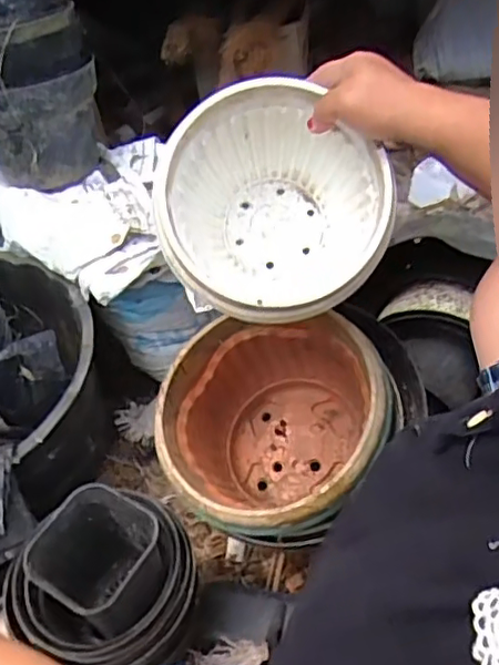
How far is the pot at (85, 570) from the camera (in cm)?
64.9
